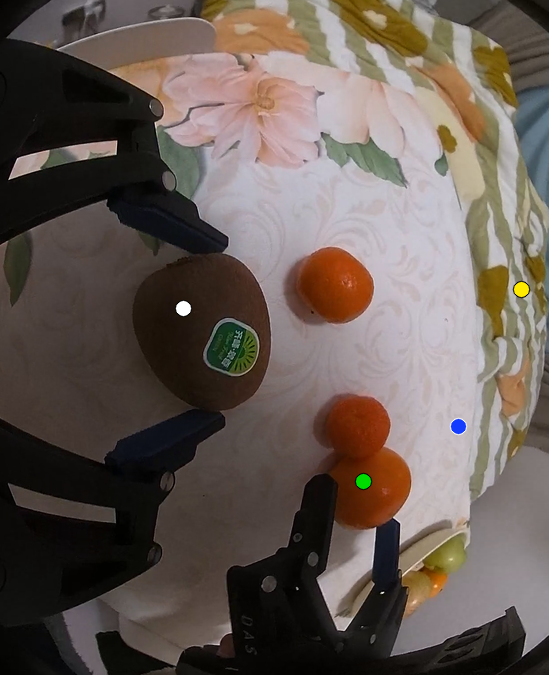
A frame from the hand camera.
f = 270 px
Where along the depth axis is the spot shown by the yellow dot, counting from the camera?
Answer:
57.2 cm
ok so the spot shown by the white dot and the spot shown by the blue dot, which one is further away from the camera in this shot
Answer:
the spot shown by the blue dot
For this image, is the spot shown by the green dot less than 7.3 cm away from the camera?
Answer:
no
